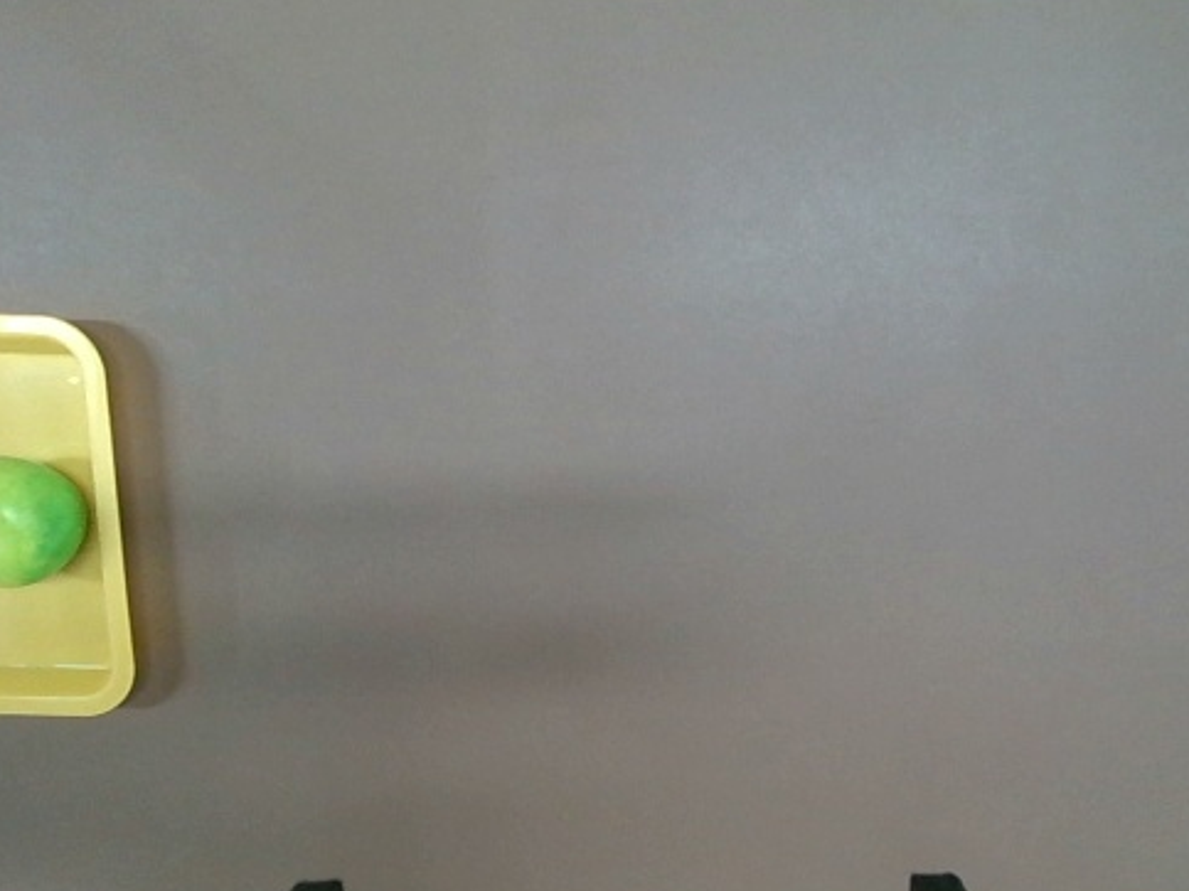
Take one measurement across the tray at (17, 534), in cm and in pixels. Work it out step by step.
Real size: about 26.4 cm
Edges: (17, 316), (17, 712)
Size in pixels = 712 - 316 = 396 px
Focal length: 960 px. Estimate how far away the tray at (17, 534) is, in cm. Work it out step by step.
Depth = focal length * real size / size in pixels = 960 * 26.4 / 396 = 64.0 cm
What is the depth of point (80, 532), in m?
0.618
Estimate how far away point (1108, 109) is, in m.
0.586
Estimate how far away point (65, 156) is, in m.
0.593
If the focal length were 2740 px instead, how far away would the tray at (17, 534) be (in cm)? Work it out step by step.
Depth = focal length * real size / size in pixels = 2740 * 26.4 / 396 = 182.7 cm
